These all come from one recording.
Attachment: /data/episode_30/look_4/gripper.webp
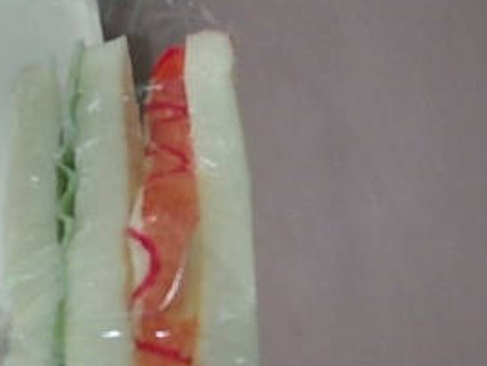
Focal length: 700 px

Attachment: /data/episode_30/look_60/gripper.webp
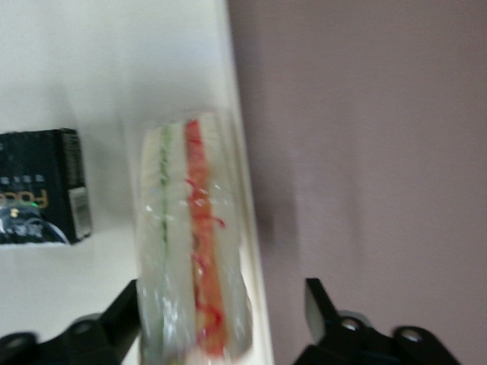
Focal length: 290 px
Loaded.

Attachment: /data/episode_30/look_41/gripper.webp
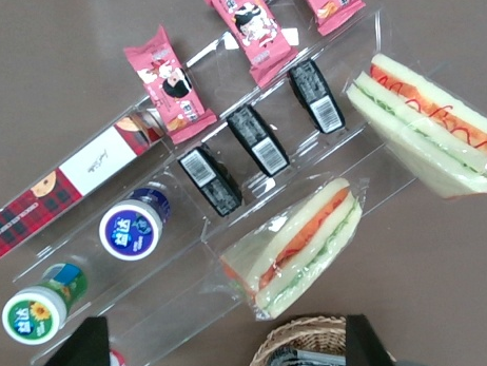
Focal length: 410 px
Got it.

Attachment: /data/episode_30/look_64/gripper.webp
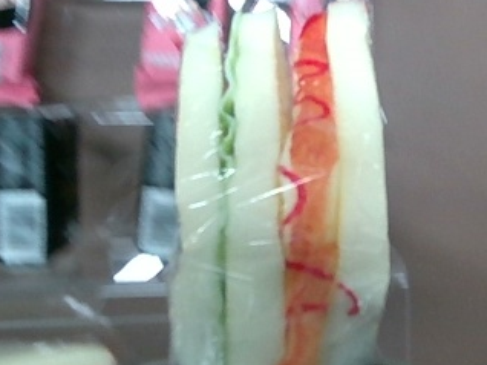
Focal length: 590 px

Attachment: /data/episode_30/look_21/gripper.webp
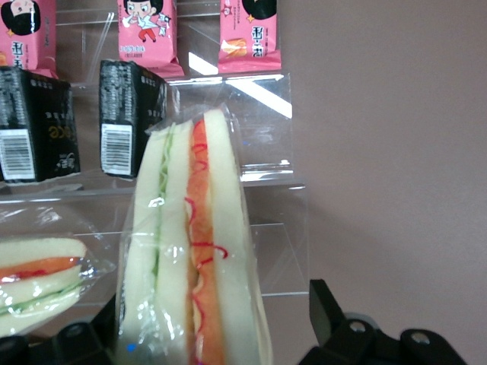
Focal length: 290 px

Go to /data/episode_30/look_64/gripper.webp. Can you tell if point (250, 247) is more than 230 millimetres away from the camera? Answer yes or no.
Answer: no
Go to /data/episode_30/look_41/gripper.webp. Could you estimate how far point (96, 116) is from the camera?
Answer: It's roughly 531 millimetres from the lens.
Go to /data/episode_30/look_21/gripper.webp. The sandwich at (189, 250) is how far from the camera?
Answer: That's 123 millimetres.
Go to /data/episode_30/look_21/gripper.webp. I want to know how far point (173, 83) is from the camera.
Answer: 284 millimetres.
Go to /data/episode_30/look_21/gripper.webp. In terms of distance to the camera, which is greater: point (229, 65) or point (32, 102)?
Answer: Point (229, 65) is the more distant one.
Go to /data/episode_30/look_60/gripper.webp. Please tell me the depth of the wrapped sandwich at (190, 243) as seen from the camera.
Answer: Roughly 126 millimetres from the viewpoint.
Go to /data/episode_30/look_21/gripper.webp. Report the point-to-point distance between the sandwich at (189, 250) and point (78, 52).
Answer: About 302 millimetres apart.
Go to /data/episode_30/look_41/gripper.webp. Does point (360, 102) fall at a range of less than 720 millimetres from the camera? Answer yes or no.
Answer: yes
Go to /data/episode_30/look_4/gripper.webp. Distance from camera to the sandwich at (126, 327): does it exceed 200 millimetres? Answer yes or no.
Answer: no
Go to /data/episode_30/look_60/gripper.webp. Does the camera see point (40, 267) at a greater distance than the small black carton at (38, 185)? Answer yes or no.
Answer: yes
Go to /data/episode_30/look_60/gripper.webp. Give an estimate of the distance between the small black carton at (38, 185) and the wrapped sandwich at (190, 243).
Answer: 114 millimetres or so.
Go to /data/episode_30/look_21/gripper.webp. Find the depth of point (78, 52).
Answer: Roughly 315 millimetres from the viewpoint.
